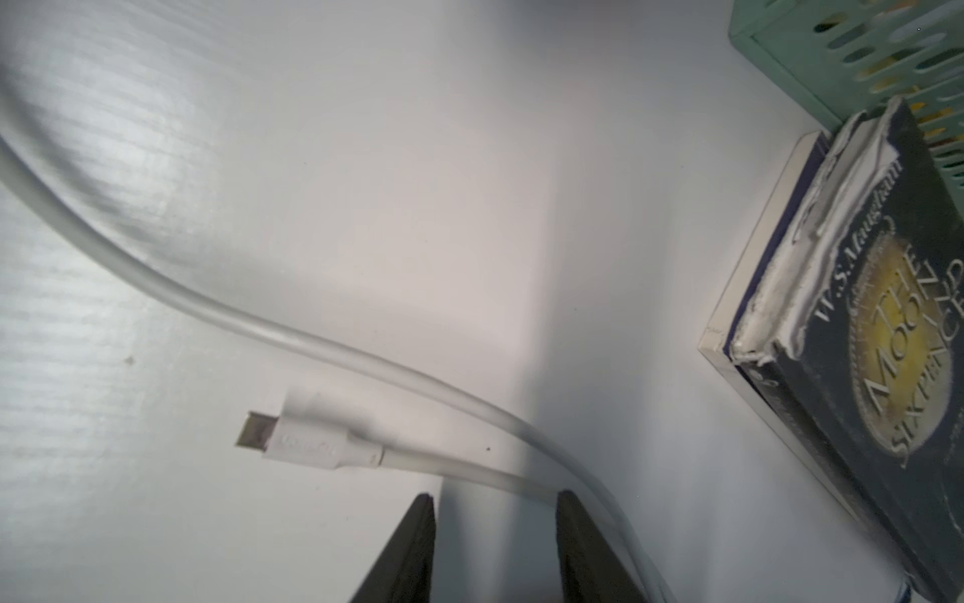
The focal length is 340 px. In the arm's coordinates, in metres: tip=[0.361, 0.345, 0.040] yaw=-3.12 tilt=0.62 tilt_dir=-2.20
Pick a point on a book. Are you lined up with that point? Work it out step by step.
Book: pixel (845, 342)
Spot straight below the gripper: (459, 468)
Error right in the picture ≈ 0.170 m
Error up in the picture ≈ 0.040 m
Picture right, in the arm's axes = (cos(yaw), sin(yaw)) = (cos(-3.12), sin(-3.12)) = (-1.000, -0.022)
Picture up, in the arm's axes = (-sin(yaw), cos(yaw)) = (0.022, -1.000)
Move = error right * picture right + error up * picture up = 0.170 * (-1.000, -0.022) + 0.040 * (0.022, -1.000) = (-0.169, -0.044) m
Target = tip + move = (0.361, 0.345) + (-0.169, -0.044) = (0.192, 0.301) m
Length of the move = sqrt((-0.169)^2 + (-0.044)^2) = 0.175 m
Lined up (within 0.02 m)? 0.175 >= 0.02, so no
